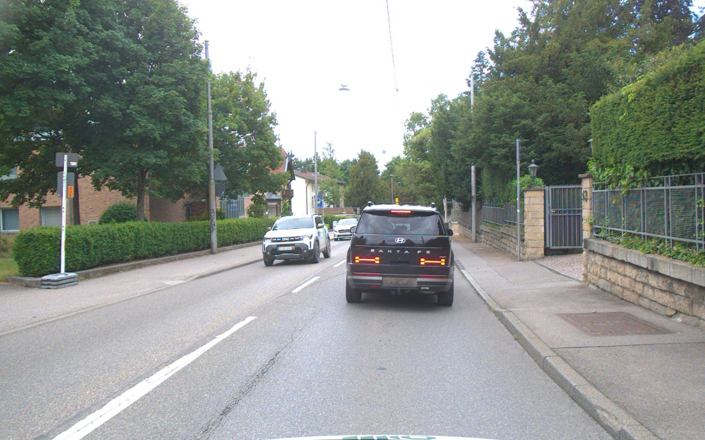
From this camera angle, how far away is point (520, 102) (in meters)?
20.2

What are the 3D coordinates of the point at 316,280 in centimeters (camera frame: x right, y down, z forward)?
(-99, 146, 1411)

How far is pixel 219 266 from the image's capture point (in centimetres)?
2001

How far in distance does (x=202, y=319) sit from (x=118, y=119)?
14.7m

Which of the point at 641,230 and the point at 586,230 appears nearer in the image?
the point at 641,230

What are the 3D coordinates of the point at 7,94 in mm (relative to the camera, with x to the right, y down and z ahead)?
(-12073, -3986, 20375)

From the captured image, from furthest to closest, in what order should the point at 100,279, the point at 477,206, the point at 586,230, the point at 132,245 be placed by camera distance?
the point at 477,206, the point at 132,245, the point at 100,279, the point at 586,230

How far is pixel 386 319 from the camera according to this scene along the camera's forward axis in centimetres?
904

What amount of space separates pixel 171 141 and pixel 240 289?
1137 cm

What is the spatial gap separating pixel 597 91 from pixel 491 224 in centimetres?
857

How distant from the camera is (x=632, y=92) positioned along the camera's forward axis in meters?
8.96

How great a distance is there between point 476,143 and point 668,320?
1404cm

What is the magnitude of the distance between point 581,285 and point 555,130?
940 centimetres

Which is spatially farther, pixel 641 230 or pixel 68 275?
pixel 68 275

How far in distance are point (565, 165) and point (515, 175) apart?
5.51 ft

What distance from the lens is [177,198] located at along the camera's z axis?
115 feet

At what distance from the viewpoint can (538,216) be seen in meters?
17.8

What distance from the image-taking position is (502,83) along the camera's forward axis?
23410mm

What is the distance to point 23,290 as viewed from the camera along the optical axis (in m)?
13.9

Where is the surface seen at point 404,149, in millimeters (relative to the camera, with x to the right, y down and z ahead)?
(5268, -7313, 67480)

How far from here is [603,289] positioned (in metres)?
10.7

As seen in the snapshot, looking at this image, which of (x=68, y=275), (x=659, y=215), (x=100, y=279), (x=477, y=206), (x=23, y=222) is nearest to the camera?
(x=659, y=215)

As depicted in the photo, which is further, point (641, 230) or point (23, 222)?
point (23, 222)
